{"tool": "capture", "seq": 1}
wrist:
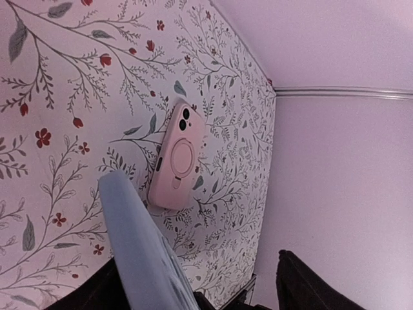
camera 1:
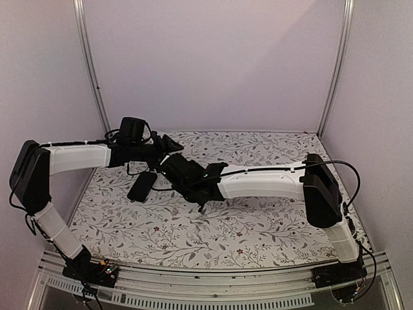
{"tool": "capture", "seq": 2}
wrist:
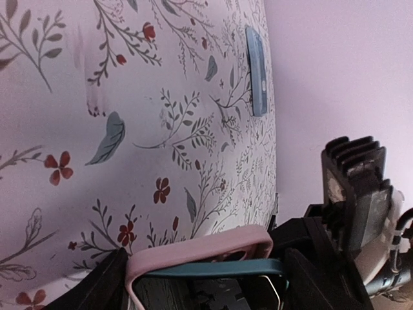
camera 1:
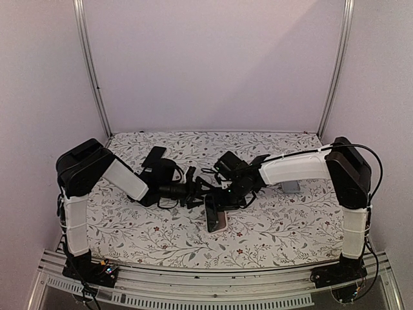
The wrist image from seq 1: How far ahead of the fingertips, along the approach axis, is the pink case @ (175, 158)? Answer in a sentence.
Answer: Along the tool axis, the pink case @ (175, 158) sits beyond the tool tip by 207 mm.
